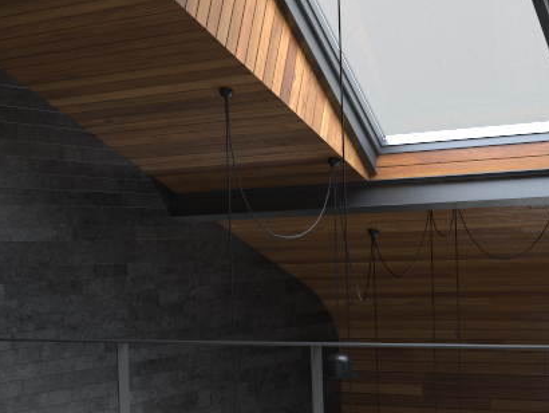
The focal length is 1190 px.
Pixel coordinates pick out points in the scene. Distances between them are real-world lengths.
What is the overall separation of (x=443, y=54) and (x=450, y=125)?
0.54 metres

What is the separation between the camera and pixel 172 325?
7.60 m

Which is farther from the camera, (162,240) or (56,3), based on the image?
(162,240)

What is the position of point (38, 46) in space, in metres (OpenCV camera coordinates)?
(-1.20, -0.81, 6.07)

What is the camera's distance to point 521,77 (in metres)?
6.37

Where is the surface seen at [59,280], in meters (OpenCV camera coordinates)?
(-1.22, 0.42, 6.69)

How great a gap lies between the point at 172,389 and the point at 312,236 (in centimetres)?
143

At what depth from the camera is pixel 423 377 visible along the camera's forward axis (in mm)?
9177

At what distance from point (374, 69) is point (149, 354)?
7.43 ft

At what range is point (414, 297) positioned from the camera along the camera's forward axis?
29.2ft

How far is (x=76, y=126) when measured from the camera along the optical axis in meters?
6.90

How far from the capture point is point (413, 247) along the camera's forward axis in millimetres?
7958

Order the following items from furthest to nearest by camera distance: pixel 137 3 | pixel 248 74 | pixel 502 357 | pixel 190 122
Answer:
pixel 502 357, pixel 190 122, pixel 248 74, pixel 137 3

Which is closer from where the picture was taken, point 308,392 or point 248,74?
point 248,74

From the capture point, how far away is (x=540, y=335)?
8673 mm

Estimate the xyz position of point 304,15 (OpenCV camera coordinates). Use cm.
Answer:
(16, -101, 638)

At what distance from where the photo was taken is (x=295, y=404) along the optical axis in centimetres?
890

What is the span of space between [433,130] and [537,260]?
1455 mm

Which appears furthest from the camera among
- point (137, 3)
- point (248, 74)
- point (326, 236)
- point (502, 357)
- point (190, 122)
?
point (502, 357)

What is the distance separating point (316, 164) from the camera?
6.91m

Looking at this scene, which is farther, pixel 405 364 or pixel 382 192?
pixel 405 364

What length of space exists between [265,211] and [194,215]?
528 millimetres

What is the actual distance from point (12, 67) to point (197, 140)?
1.13 meters
